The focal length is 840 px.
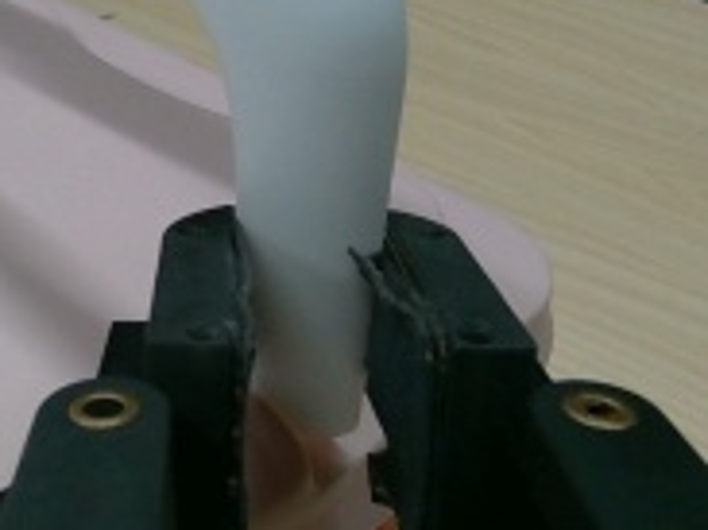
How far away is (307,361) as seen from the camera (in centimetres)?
9.6

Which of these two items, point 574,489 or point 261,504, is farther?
point 261,504

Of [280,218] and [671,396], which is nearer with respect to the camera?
[280,218]

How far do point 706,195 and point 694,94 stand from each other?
81mm

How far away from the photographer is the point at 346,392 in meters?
0.100

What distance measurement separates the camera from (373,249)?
0.295 feet

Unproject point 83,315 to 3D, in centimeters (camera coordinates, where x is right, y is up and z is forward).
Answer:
(-4.0, -0.7, 12.1)

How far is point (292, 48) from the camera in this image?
0.253 feet

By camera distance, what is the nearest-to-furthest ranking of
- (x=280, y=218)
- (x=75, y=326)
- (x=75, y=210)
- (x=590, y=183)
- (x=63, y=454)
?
(x=63, y=454) → (x=280, y=218) → (x=75, y=326) → (x=75, y=210) → (x=590, y=183)

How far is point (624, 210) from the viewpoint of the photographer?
40.1cm

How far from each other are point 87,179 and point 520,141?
1.002ft

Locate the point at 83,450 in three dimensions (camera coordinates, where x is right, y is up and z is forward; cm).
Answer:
(-1.9, -1.3, 5.9)

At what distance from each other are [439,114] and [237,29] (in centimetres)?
38.0

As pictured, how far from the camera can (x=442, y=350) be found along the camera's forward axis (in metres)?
0.074

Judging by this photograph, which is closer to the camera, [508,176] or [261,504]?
[261,504]

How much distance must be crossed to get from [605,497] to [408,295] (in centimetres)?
2.8

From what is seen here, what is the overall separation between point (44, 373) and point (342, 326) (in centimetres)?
4.0

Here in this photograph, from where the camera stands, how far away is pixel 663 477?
0.210 feet

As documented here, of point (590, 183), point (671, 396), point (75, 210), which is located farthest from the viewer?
point (590, 183)

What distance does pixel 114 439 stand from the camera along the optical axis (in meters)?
0.061

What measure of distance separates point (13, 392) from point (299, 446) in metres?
0.036

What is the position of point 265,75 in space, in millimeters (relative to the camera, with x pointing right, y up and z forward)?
(-9, 18, 79)

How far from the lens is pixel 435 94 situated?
46.3 centimetres
